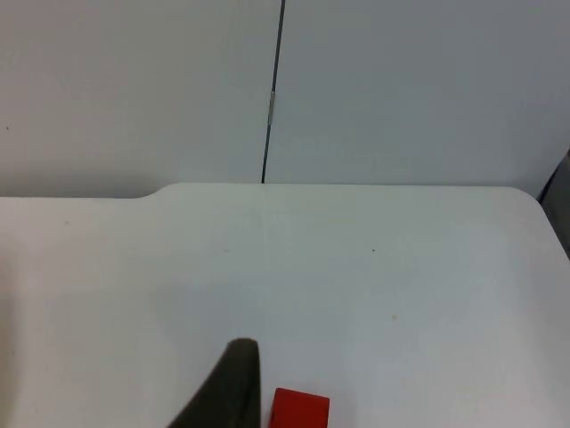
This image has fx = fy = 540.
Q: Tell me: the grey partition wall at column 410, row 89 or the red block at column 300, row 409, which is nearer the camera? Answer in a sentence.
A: Of the grey partition wall at column 410, row 89 and the red block at column 300, row 409, the one in front from the camera's view is the red block.
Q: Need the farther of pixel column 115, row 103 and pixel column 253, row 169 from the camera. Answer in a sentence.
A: Comparing pixel column 115, row 103 with pixel column 253, row 169, the object at greater depth is pixel column 253, row 169.
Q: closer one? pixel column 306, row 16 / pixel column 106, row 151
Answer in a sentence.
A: Of pixel column 306, row 16 and pixel column 106, row 151, the camera is closer to pixel column 306, row 16.
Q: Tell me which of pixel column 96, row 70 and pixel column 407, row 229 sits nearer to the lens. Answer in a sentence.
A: Of pixel column 96, row 70 and pixel column 407, row 229, the shallower in depth is pixel column 96, row 70.
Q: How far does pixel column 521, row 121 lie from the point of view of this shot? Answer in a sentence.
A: From the look of it, pixel column 521, row 121 is 26.2 inches from the camera.
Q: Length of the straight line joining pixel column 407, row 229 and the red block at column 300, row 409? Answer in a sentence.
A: Taking depth into account, pixel column 407, row 229 and the red block at column 300, row 409 are 12.1 inches apart.
